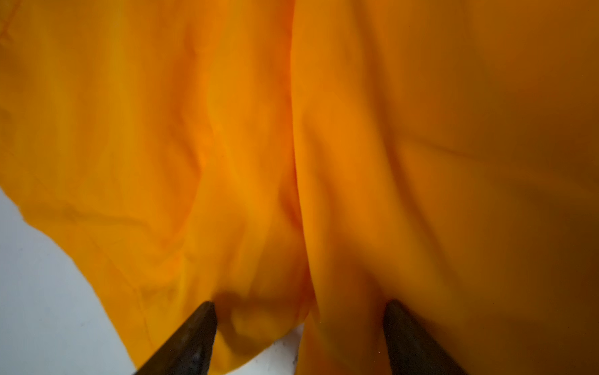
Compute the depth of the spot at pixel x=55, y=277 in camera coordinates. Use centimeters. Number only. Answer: 14.5
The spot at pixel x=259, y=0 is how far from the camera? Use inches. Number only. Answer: 3.4
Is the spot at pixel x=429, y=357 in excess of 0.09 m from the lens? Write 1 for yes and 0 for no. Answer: 0
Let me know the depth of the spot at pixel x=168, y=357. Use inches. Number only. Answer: 2.6
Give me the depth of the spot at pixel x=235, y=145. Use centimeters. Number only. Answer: 9.1
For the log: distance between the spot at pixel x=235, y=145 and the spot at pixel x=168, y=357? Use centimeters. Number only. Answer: 6.7
